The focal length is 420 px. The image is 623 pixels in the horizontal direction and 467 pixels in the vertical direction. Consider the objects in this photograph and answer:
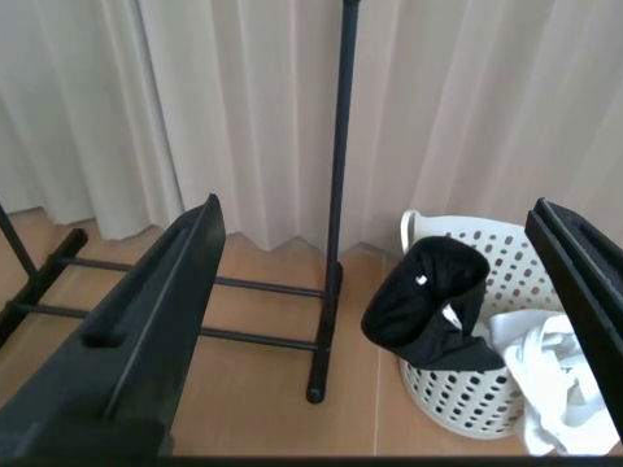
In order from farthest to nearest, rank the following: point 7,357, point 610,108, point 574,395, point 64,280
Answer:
1. point 64,280
2. point 7,357
3. point 610,108
4. point 574,395

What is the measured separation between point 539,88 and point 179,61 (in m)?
0.763

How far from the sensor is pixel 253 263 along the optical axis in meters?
1.238

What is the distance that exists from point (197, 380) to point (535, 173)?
3.039ft

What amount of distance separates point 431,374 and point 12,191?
1.277m

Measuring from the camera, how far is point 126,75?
98.7cm

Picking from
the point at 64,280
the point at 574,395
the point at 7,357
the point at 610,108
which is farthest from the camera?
the point at 64,280

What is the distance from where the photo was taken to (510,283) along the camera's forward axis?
0.972 meters

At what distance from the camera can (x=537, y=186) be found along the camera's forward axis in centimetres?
101.3

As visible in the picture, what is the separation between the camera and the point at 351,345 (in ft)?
3.396

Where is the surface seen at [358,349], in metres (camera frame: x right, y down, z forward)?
(0.118, 0.283, 1.029)

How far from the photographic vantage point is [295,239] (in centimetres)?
130.8

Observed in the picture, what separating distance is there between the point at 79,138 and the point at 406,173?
2.612ft

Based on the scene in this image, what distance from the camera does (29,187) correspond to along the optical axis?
1311mm

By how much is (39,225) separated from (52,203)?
5.01 inches

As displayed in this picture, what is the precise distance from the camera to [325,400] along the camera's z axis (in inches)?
36.55

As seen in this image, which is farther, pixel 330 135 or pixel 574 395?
pixel 330 135

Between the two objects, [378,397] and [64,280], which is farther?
[64,280]

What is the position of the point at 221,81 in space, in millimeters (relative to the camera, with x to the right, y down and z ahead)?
(-203, -349, 986)

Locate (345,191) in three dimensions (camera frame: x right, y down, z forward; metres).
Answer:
(0.092, -0.109, 1.088)

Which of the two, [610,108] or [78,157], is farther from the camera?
[78,157]

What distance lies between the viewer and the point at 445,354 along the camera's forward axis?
607 millimetres

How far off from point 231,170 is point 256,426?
63.1 cm
